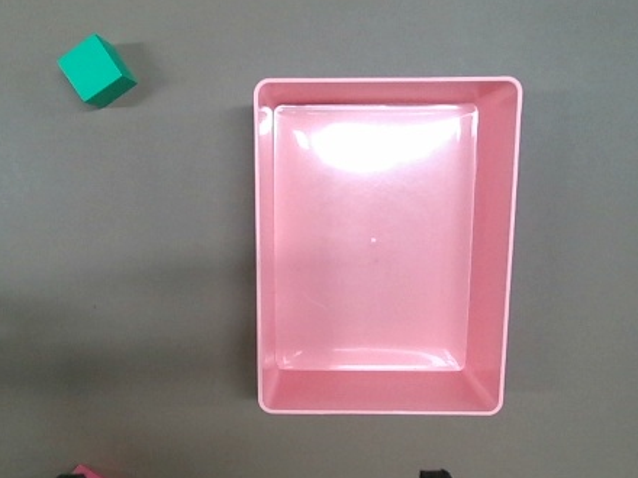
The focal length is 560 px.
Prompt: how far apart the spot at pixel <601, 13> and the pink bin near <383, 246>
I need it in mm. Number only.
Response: 328

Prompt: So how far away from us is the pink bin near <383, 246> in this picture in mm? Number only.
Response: 635

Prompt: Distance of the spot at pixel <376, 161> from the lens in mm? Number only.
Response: 623

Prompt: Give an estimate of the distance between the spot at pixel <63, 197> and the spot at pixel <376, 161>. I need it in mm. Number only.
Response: 356

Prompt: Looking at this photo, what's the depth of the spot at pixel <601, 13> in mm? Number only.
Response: 607

